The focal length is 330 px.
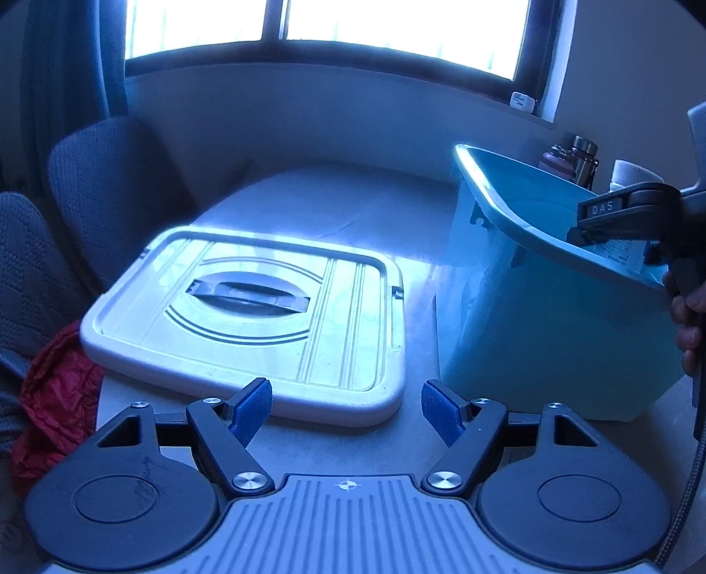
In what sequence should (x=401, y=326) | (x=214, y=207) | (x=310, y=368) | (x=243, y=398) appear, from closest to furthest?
(x=243, y=398) → (x=310, y=368) → (x=401, y=326) → (x=214, y=207)

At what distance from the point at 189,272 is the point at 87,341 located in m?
0.141

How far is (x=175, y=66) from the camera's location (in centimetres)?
66.0

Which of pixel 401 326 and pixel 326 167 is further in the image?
pixel 326 167

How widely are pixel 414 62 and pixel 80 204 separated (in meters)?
0.854

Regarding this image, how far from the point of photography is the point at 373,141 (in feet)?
2.323

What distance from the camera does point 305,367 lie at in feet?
0.867

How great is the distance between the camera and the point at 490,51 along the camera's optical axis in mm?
641

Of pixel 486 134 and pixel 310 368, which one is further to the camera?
pixel 486 134

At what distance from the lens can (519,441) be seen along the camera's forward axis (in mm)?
87

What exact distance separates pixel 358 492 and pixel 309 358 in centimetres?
21.9

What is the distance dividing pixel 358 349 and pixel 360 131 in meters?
0.603

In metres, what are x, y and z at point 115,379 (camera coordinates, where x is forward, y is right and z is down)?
(0.231, -0.208, 0.065)

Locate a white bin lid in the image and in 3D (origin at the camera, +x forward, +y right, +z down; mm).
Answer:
(247,318), at (297, -96, 12)

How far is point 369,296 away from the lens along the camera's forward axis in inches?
13.62

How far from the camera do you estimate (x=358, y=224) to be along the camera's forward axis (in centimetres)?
50.1

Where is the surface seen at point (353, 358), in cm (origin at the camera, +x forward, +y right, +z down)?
(27.9, 0.2, 4.5)

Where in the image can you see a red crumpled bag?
(53, 411)

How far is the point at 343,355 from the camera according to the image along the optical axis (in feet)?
0.918
